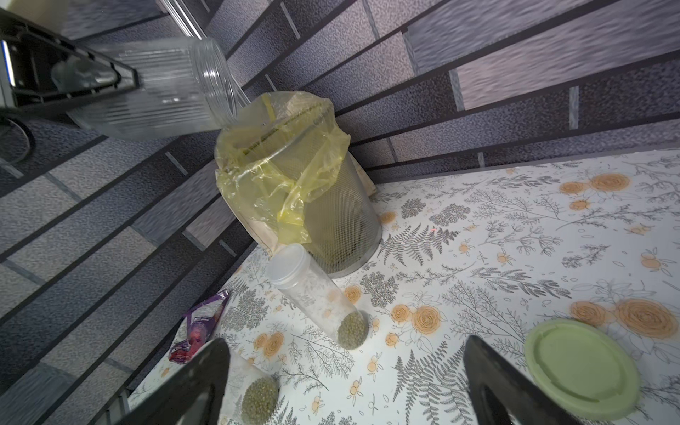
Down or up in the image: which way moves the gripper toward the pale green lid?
Down.
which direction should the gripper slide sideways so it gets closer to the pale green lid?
Right.
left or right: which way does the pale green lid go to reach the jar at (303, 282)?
Left.
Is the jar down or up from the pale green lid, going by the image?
Up.
